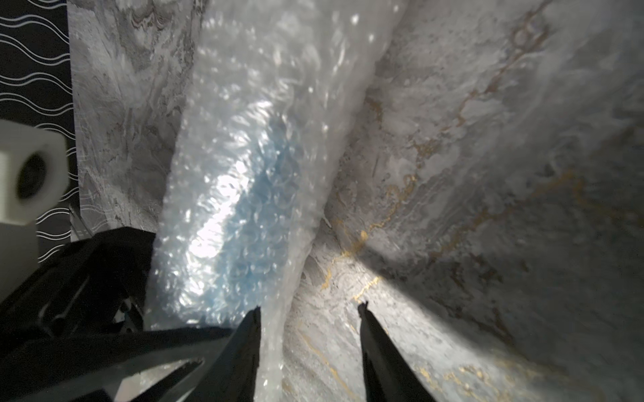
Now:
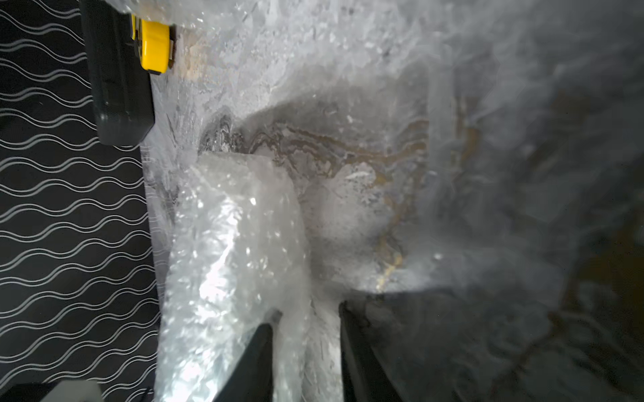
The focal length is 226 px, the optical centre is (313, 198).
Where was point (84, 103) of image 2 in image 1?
out of view
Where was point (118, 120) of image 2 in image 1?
out of view
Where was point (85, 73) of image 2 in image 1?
out of view
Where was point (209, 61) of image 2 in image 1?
out of view
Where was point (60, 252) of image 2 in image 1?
out of view
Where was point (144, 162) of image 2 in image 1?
out of view
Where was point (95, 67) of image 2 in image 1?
out of view
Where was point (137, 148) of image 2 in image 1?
out of view
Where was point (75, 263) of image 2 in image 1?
out of view
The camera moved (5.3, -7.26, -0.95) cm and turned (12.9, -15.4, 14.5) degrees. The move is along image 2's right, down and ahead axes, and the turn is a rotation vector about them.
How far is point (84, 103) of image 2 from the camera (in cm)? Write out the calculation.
Match in image 1: out of view, so can't triangulate
Depth by eye ≈ 48.6 cm
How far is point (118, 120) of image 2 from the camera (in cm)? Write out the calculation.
Match in image 1: out of view, so can't triangulate
Depth by eye ≈ 32.6 cm
